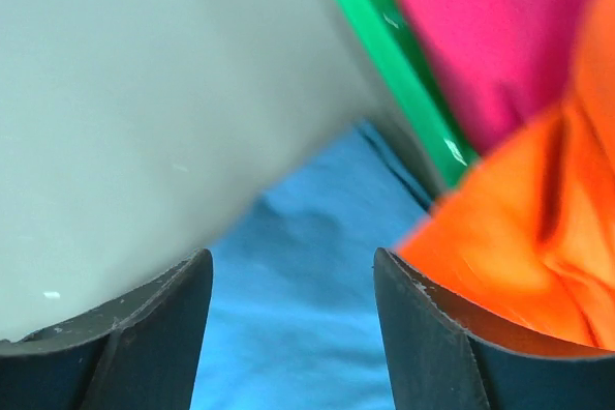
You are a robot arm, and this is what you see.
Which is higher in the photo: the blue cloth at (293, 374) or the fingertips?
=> the fingertips
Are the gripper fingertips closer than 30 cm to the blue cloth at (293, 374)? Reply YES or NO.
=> YES
